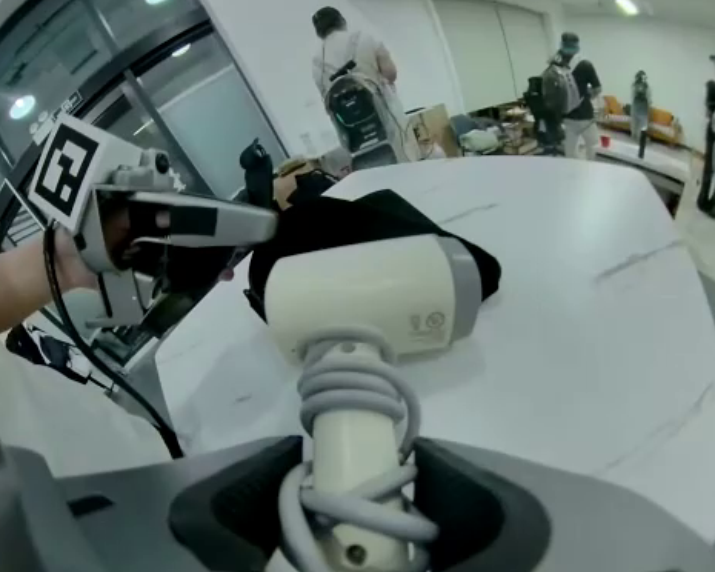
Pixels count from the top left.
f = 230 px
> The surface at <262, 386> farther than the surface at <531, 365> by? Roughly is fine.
8 cm
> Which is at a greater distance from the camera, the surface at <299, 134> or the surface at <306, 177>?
the surface at <299, 134>
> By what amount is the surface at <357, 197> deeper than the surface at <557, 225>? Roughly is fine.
28 cm
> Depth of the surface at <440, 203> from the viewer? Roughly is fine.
35 cm
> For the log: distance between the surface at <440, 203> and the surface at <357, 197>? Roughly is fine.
21 cm
